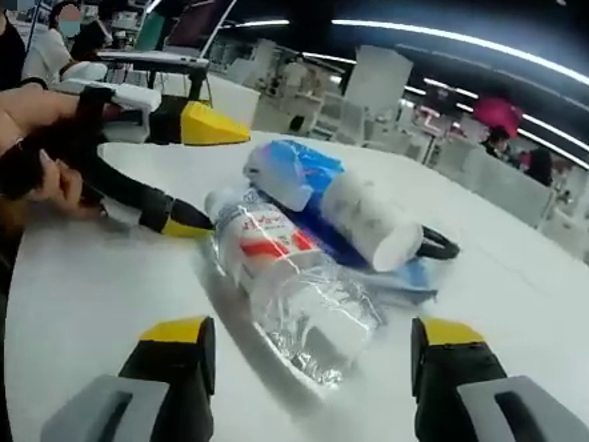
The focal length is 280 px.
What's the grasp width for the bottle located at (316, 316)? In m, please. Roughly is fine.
approx. 0.06 meters

